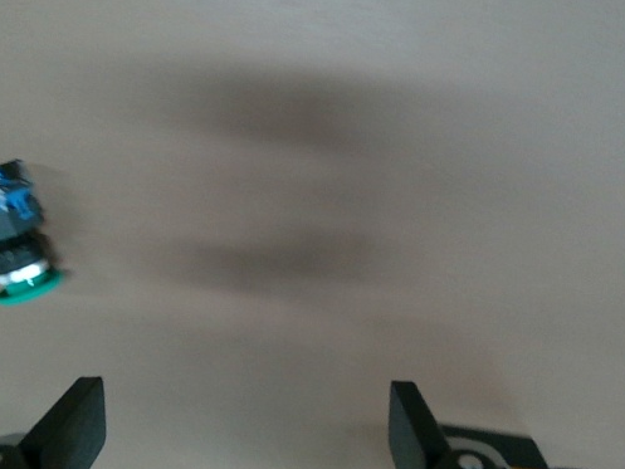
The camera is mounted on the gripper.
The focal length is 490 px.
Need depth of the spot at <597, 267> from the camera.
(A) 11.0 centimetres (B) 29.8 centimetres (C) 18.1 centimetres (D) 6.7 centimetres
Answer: (B)
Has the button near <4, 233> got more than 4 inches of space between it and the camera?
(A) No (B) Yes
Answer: (B)
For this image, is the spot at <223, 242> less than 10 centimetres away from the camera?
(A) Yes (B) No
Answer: (B)
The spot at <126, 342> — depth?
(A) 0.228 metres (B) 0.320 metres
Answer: (B)
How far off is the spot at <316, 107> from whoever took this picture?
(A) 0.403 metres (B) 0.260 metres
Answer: (B)
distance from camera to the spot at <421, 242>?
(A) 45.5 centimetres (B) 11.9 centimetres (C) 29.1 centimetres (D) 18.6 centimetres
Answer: (C)
